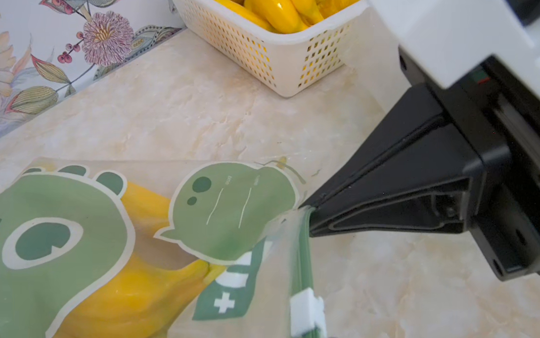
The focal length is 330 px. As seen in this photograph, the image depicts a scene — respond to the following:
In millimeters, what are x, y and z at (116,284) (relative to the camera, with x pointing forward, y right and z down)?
(177, -86, 61)

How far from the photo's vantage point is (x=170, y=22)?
1.942ft

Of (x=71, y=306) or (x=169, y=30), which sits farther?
(x=169, y=30)

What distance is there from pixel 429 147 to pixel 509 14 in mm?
66

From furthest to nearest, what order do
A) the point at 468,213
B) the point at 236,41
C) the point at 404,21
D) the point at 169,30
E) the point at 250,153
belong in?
the point at 169,30, the point at 236,41, the point at 250,153, the point at 468,213, the point at 404,21

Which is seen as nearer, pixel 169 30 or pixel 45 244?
pixel 45 244

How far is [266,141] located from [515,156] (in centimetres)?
28.4

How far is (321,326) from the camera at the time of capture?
0.110 m

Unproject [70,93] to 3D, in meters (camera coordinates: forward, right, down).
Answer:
(0.507, -0.323, -0.113)

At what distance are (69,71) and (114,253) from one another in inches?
16.65

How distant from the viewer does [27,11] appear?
1.366 feet

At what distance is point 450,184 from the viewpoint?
0.137 metres

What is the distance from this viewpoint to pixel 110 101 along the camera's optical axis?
46.1 centimetres

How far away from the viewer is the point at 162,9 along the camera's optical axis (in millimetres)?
565

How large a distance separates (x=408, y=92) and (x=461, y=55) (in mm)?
73

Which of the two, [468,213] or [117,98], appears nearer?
[468,213]

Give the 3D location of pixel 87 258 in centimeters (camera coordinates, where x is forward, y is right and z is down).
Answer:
(18.1, -10.5, 4.8)

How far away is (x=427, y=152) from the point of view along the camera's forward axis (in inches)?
5.39

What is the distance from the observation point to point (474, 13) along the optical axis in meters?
0.074

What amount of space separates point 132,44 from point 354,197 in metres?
0.533

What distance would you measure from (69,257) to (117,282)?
0.032 meters

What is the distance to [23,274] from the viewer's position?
0.564ft

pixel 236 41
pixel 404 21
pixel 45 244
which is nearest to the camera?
pixel 404 21
